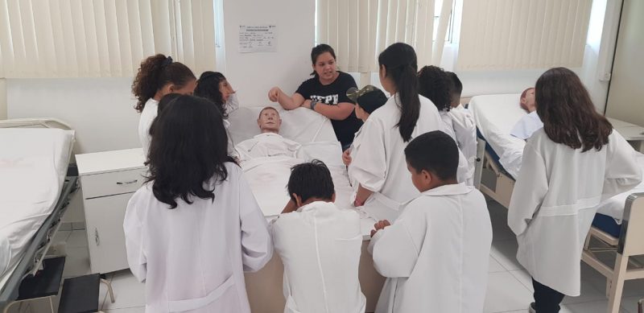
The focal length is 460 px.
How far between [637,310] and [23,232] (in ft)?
10.6

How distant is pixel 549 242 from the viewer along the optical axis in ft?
6.85

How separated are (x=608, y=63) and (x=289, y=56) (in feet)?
10.1

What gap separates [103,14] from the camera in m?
3.19

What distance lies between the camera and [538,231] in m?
2.10

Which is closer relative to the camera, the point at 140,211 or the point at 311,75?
the point at 140,211

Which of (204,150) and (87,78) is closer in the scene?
(204,150)

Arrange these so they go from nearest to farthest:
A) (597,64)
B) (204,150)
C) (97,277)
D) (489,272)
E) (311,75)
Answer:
(204,150) → (97,277) → (489,272) → (311,75) → (597,64)

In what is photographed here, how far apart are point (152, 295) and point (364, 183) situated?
1.00 meters

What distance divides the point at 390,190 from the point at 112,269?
1884 mm

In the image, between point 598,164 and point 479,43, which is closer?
point 598,164

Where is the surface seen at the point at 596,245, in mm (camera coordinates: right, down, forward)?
(2040, 663, 3400)

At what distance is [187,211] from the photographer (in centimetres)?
144

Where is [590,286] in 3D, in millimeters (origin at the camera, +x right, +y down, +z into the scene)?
(1660, 806, 2832)

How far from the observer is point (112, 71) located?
10.8 feet

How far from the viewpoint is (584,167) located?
2.02m

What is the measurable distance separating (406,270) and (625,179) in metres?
1.25

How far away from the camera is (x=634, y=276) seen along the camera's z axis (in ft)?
7.65

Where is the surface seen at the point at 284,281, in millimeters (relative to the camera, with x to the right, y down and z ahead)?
(-136, 452, 1659)

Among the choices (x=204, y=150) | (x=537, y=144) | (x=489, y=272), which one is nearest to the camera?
(x=204, y=150)

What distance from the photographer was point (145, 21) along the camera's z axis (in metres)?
3.29

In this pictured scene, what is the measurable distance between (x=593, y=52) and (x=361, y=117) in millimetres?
3242

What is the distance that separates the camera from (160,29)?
335cm
